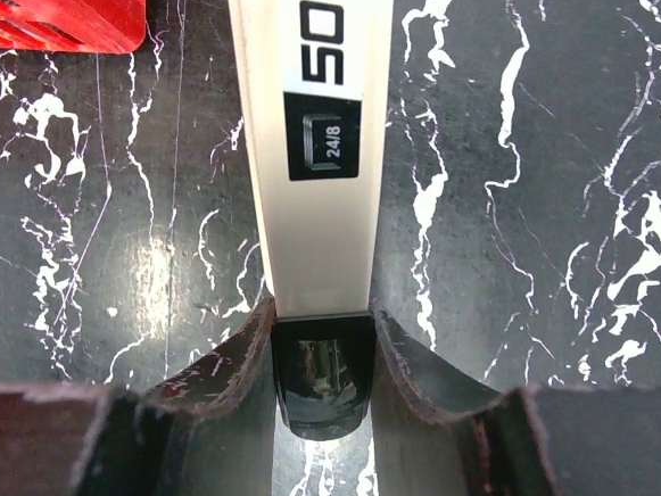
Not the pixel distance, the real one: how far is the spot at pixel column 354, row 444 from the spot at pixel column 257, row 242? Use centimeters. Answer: Approx. 15.7 centimeters
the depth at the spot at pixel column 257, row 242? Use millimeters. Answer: Approx. 224 millimeters
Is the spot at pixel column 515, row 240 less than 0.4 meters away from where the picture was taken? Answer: Yes
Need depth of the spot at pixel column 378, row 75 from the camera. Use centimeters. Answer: Approx. 9.0 centimeters
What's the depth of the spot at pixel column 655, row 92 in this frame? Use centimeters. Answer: Approx. 22.3 centimeters
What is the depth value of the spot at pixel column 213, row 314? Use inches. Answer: Approx. 8.9 inches
